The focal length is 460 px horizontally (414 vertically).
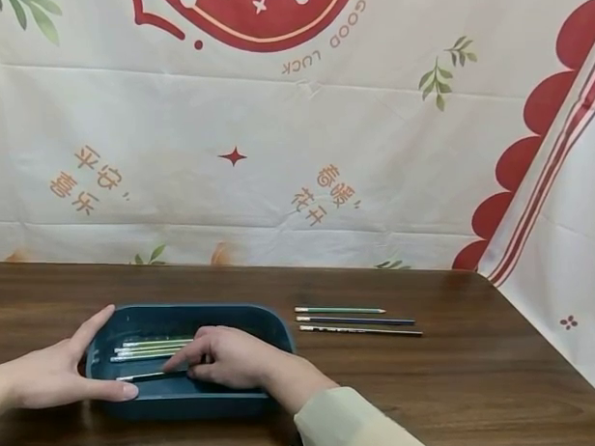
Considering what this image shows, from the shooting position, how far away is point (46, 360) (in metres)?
0.437

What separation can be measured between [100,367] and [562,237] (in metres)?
0.722

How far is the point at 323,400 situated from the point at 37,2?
0.586m

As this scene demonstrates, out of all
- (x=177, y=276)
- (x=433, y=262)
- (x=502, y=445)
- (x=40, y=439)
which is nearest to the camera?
(x=40, y=439)

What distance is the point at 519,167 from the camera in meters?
0.837

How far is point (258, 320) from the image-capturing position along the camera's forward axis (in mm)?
590

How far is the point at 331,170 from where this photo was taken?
770 millimetres

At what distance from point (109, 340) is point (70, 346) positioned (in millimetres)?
72

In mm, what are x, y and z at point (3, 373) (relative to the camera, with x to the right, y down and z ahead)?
(-280, 160, 396)

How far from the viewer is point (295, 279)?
808 millimetres

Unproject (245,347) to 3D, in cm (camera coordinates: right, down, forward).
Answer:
(-5.8, 15.3, 50.0)

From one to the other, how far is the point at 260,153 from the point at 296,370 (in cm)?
38.6

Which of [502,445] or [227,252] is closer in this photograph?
[502,445]

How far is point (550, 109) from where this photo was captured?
787 mm

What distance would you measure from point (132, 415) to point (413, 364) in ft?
1.278

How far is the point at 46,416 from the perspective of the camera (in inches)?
18.93

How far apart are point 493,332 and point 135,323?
1.815 ft

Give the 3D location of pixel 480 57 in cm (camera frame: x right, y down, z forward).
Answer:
(25.8, -26.4, 72.8)

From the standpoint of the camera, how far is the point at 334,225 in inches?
32.36

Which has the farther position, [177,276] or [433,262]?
[433,262]

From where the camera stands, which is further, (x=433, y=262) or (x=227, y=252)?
(x=433, y=262)

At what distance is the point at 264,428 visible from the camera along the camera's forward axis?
20.37 inches

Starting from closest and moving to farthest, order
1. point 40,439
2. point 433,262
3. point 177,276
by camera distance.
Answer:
point 40,439
point 177,276
point 433,262
